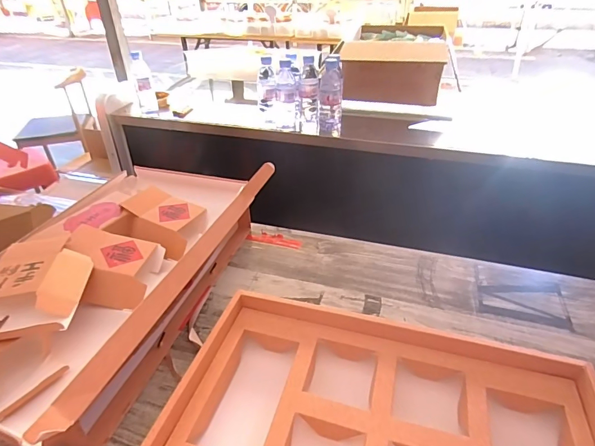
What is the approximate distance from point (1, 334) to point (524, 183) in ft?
3.89

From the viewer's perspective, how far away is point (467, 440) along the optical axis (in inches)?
17.45

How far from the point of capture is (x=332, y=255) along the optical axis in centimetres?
77.3

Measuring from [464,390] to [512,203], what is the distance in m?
0.79

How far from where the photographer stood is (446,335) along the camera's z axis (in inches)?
21.13

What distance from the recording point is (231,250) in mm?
789

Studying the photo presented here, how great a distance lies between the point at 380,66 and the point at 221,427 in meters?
1.08

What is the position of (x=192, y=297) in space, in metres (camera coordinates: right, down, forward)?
(-0.186, 0.131, 0.678)

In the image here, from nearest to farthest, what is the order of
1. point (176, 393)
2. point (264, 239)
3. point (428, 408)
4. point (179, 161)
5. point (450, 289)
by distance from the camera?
point (176, 393), point (428, 408), point (450, 289), point (264, 239), point (179, 161)

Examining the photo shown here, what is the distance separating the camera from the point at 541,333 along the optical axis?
1.992ft

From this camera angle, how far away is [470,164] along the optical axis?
43.82 inches

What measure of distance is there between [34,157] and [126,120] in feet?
2.93

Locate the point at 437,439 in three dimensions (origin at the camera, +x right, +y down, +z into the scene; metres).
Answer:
(0.158, 0.245, 0.444)

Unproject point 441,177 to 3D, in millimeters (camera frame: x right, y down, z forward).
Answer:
(426, -135, 1162)

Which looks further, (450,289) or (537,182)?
(537,182)

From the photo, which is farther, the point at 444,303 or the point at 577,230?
the point at 577,230

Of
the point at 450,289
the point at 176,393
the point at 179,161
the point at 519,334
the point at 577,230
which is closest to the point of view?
the point at 176,393

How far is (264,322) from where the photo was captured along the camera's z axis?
0.58 meters

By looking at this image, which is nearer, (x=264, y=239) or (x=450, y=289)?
(x=450, y=289)

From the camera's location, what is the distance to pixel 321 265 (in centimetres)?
74.9

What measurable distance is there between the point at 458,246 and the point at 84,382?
108.2 cm

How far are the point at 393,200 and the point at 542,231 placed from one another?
0.42 metres

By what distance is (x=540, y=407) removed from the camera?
485 millimetres
